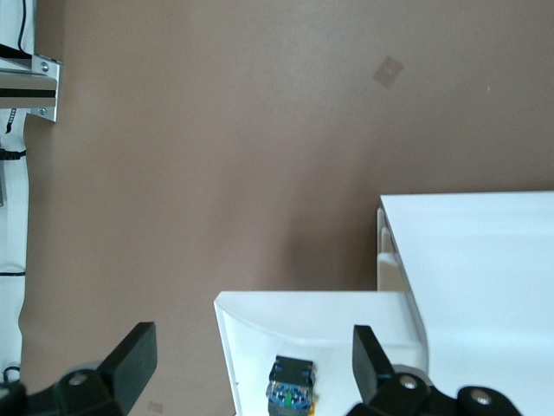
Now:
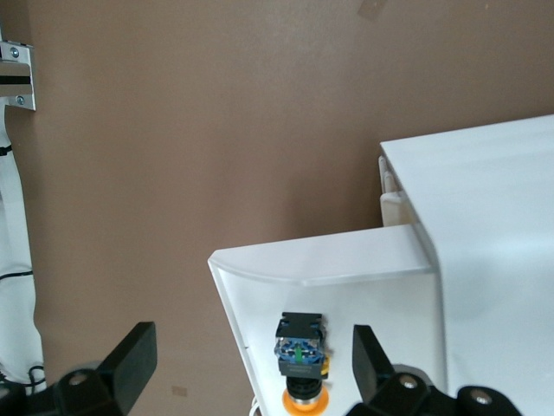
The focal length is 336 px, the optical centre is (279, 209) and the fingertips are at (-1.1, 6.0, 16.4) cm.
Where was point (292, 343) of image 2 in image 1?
[283, 388]
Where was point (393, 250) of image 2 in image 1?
[386, 319]
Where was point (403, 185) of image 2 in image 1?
[399, 250]
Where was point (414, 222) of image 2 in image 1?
[406, 291]
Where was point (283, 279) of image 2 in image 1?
[281, 332]
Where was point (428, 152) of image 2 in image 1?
[424, 215]
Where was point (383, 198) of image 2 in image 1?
[379, 258]
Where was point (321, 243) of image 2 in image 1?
[320, 299]
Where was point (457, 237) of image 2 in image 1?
[445, 321]
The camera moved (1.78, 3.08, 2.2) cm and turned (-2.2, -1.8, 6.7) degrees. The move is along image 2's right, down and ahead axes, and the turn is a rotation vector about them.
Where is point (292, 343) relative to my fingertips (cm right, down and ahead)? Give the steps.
In image 1: (283, 388)
Lens distortion: small
Without the rotation = (283, 388) rotated by (2.2, 1.8, -6.7) degrees = (313, 370)
Shift in y = 370 − 343 = 27 px
Pixels from centre = 370 − 209 = 161 px
Depth = (focal length × move down − pixels from centre × move ahead) ÷ shift = (336 × 3.08 − 161 × 2.2) ÷ 27 = (1034.88 − 354.2) ÷ 27 = 680.68 ÷ 27 = 25.2 cm
Right of the camera = (x − centre x) × depth ÷ focal length = (292 − 279) × 25.2 ÷ 336 = 1.0 cm
Down from the camera = (y − centre y) × depth ÷ focal length = (343 − 209) × 25.2 ÷ 336 = 10.0 cm
Offset = (right, down, depth) − fingertips = (1.0, 10.0, 25.2) − (-1.1, 6.0, 16.4) = (2.1, 4.0, 8.8) cm
Would closing now pinch that exact spot? no
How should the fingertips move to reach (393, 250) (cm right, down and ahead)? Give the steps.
In image 1: (386, 319)
Lens distortion: small
Without the rotation = (386, 319) rotated by (2.2, 1.8, -6.7) degrees = (408, 292)
Shift in y = 292 − 250 = 42 px
Pixels from centre = 292 − 209 = 83 px
Depth = (focal length × move down − pixels from centre × move ahead) ÷ shift = (336 × 3.08 − 83 × 2.2) ÷ 42 = (1034.88 − 182.6) ÷ 42 = 852.28 ÷ 42 = 20.3 cm
Right of the camera = (x − centre x) × depth ÷ focal length = (393 − 279) × 20.3 ÷ 336 = 6.9 cm
Down from the camera = (y − centre y) × depth ÷ focal length = (250 − 209) × 20.3 ÷ 336 = 2.5 cm
Offset = (right, down, depth) − fingertips = (6.9, 2.5, 20.3) − (-1.1, 6.0, 16.4) = (8.0, -3.5, 3.9) cm
Would closing now pinch that exact spot? no
